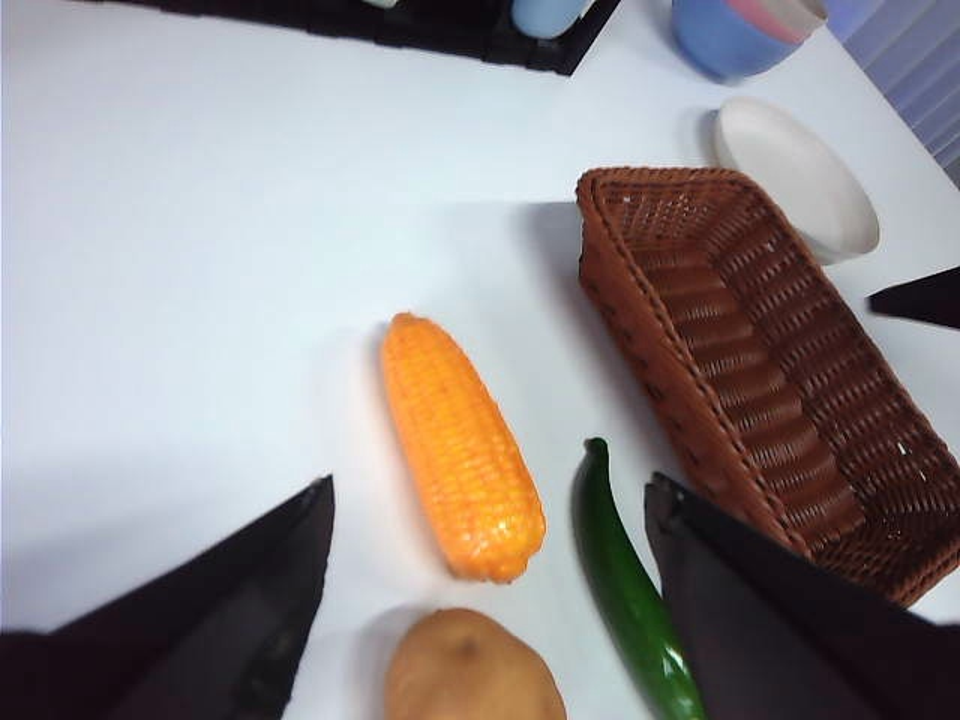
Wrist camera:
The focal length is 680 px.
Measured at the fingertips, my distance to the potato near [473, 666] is 12 cm.
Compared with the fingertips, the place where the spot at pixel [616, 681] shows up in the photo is lower.
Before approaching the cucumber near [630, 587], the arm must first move 6 cm to the right and 13 cm down.
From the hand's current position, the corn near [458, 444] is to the left.
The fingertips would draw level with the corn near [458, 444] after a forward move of 13 cm.
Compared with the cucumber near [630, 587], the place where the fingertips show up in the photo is higher.
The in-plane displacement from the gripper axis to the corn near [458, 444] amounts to 1 cm to the left and 6 cm down.
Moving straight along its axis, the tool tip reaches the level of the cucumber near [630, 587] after 14 cm.
